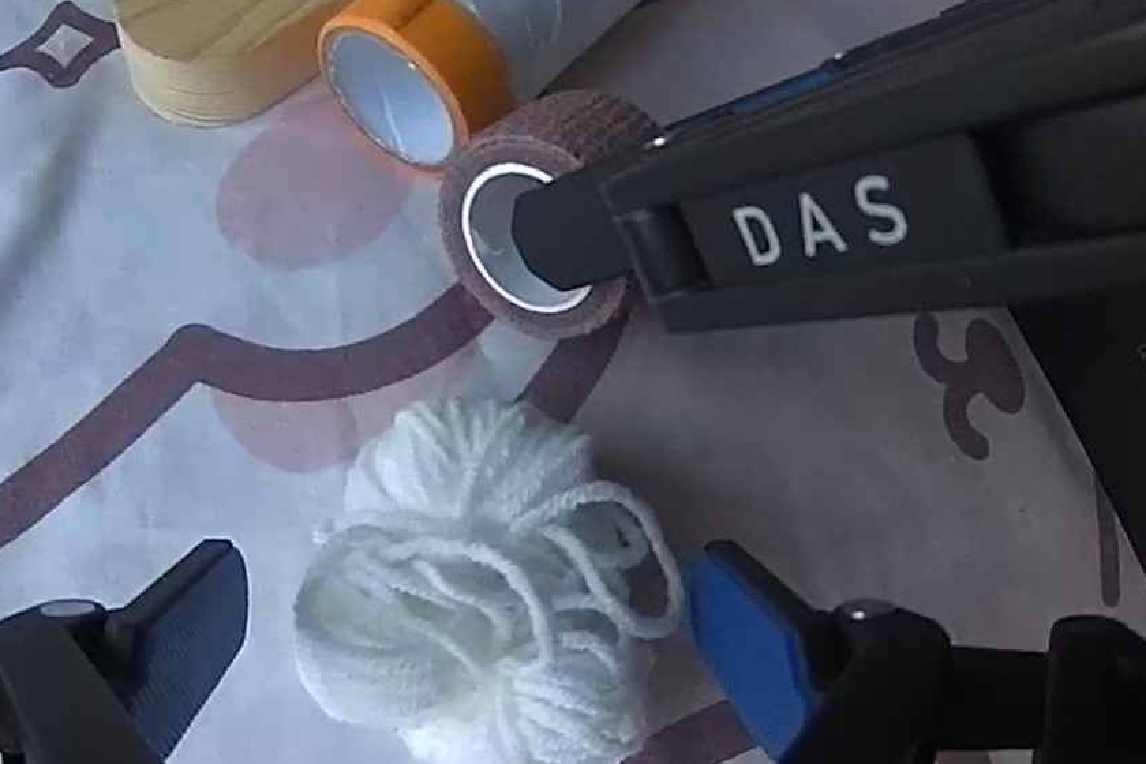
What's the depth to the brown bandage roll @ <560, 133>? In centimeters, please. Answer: 17.3 centimeters
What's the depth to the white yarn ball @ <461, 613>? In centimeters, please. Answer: 14.6 centimeters
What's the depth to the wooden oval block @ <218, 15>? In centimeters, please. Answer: 21.9 centimeters
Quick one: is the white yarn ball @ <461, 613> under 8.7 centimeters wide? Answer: yes
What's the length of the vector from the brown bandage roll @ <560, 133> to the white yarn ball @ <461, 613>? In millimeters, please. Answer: 82 millimeters
